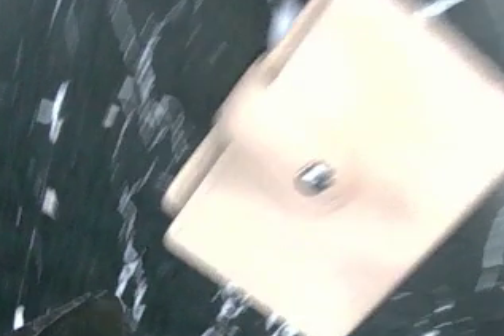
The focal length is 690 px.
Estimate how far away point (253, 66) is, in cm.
21.9
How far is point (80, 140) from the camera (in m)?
0.236
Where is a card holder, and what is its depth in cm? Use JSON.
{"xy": [374, 128], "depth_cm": 20.9}
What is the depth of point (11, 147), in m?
0.240
